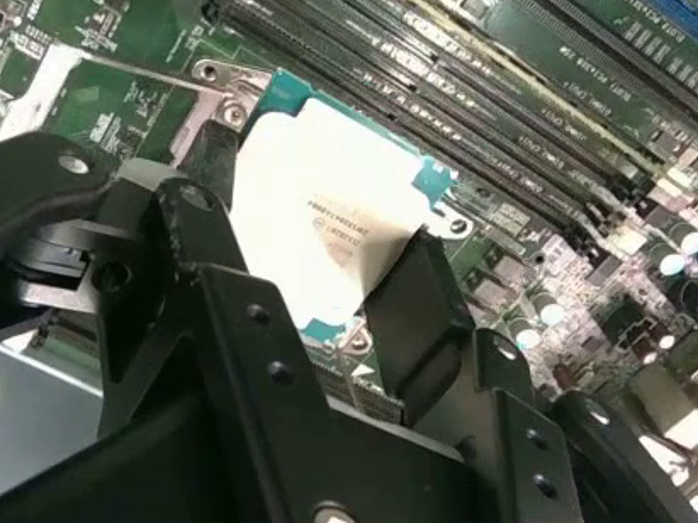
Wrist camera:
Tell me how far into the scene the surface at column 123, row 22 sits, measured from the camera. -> 185 millimeters.
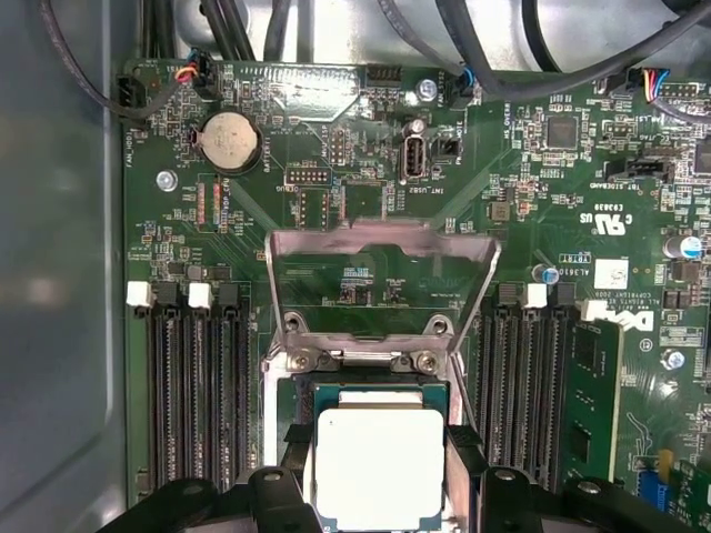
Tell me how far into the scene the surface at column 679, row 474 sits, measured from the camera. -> 159 millimeters.
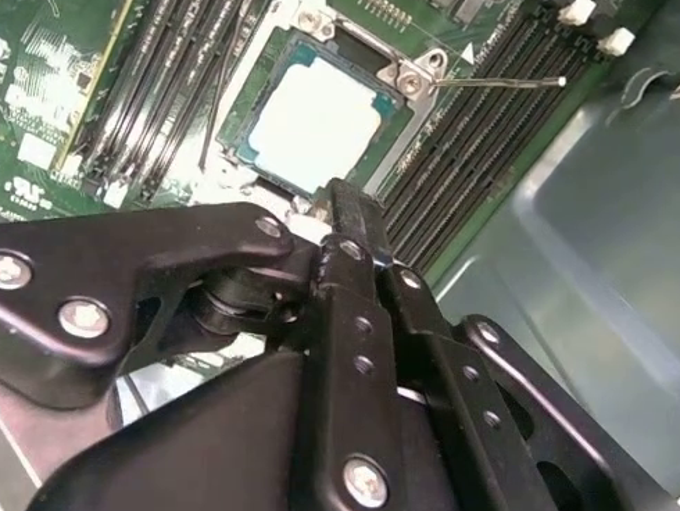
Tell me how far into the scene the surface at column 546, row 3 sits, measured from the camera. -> 200 millimeters.
